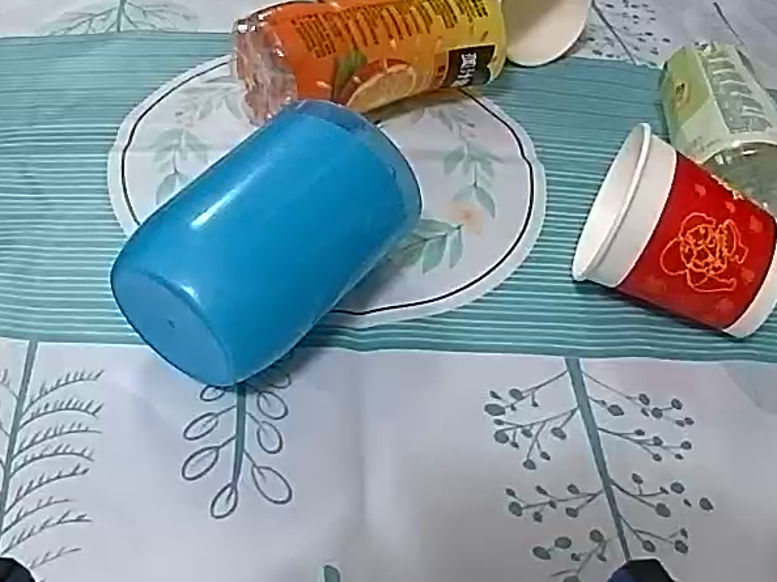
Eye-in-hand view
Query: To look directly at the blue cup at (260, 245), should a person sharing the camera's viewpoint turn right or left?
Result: Left
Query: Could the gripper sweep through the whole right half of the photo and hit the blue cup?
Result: No
